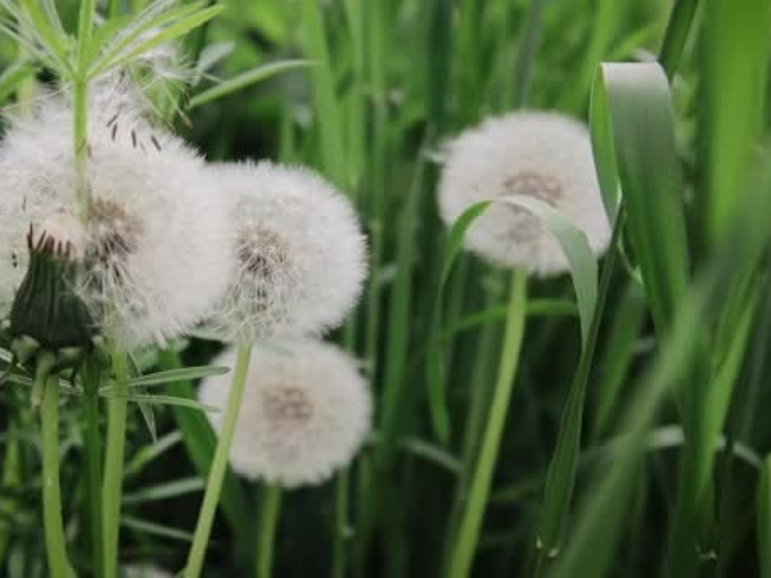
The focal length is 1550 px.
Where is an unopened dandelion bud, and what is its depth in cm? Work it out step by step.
Pixel: (49, 299)
Edges: (48, 232), (51, 350)
Apparent span = sqrt((51 - 48)^2 + (350 - 232)^2) = 118 px
True span: about 2.4 cm
Distance = focal length * true span / apparent span = 1550 * 2.4 / 118 = 31.5 cm
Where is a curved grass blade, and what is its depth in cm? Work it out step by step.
Pixel: (450, 256)
Edges: (428, 404), (567, 218)
Apparent span = sqrt((567 - 428)^2 + (404 - 218)^2) = 232 px
True span: about 5.3 cm
Distance = focal length * true span / apparent span = 1550 * 5.3 / 232 = 35.4 cm
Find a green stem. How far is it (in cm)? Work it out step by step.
Pixel: (82, 141)
Edges: (80, 78), (83, 220)
Apparent span = sqrt((83 - 80)^2 + (220 - 78)^2) = 142 px
True span: about 2.9 cm
Distance = focal length * true span / apparent span = 1550 * 2.9 / 142 = 31.7 cm
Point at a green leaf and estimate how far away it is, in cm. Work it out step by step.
Pixel: (645, 178)
Edges: (621, 66), (668, 330)
Apparent span = sqrt((668 - 621)^2 + (330 - 66)^2) = 268 px
True span: about 5.9 cm
Distance = focal length * true span / apparent span = 1550 * 5.9 / 268 = 34.1 cm
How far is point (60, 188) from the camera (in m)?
0.322
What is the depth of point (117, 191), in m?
0.324
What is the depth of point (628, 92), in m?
0.336
